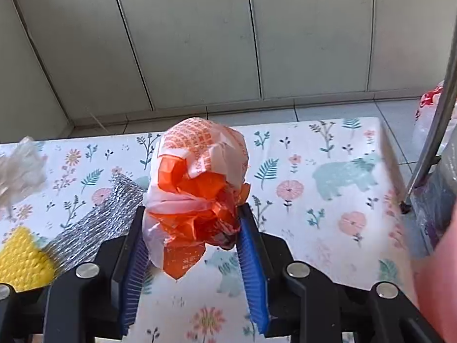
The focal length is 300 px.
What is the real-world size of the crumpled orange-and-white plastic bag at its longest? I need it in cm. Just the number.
6.6
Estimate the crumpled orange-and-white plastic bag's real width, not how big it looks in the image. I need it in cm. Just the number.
3.4
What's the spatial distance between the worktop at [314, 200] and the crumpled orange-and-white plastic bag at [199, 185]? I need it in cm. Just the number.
15.8
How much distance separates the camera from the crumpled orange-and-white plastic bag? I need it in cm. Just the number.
10.5
